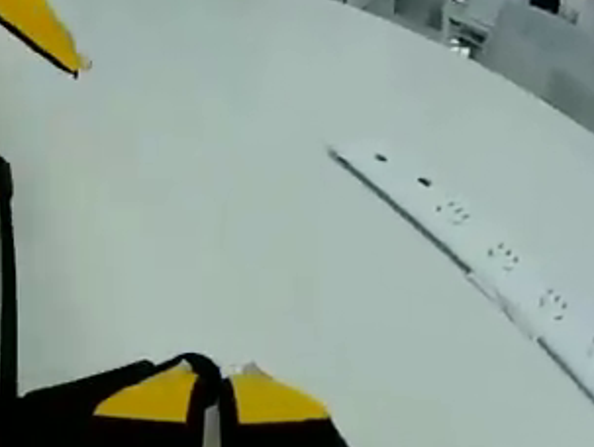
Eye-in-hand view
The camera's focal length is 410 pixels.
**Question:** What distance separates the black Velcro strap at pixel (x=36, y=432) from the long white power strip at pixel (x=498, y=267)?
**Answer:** ~8.8 inches

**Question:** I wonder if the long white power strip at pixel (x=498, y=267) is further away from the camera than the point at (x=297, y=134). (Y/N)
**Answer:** N

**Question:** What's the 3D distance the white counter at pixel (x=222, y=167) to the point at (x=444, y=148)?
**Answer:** 7.6 inches or so.

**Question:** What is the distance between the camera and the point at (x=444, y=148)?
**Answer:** The depth is 12.7 inches.

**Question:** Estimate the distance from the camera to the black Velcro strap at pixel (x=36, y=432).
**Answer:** About 3.6 inches from the camera.

